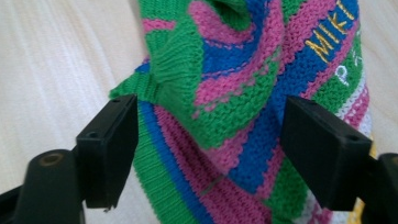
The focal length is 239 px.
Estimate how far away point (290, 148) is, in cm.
8.6
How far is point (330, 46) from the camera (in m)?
0.10
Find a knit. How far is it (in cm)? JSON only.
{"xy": [240, 97], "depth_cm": 8.3}
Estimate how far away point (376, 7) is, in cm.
14.2
